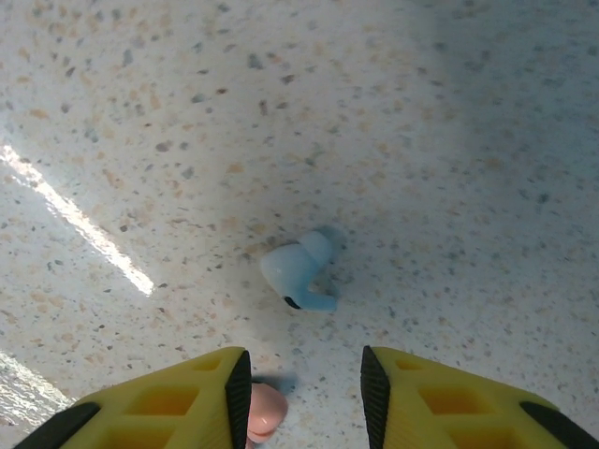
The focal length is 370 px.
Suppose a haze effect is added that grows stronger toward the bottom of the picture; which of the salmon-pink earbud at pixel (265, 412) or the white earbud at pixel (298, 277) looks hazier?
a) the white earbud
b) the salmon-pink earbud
b
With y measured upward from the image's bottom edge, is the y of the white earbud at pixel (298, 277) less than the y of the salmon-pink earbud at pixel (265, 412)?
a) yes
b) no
b
